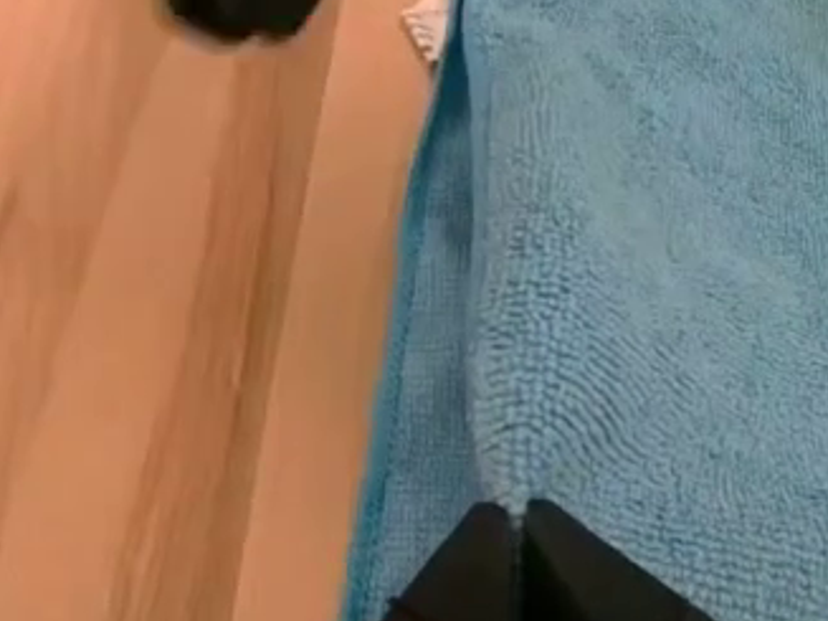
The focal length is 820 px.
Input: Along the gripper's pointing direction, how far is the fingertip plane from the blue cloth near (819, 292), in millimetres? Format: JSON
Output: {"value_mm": 78}
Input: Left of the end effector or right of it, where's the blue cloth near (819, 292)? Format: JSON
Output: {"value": "right"}
